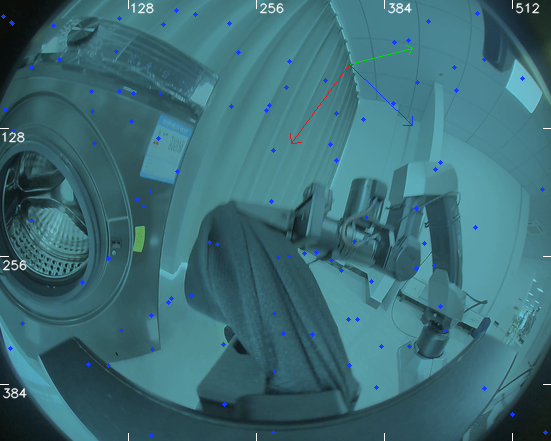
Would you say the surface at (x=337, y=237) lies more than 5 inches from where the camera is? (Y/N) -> Y
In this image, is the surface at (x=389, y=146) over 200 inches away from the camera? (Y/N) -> N
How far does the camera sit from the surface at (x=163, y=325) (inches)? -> 17.8 inches
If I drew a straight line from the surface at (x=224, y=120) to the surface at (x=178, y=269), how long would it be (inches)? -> 36.0 inches
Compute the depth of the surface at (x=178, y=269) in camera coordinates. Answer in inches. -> 32.4 inches
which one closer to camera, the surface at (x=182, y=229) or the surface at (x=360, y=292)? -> The surface at (x=182, y=229)
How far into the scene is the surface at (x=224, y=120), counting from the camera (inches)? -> 25.7 inches
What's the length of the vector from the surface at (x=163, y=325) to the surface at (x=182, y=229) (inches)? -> 18.8 inches
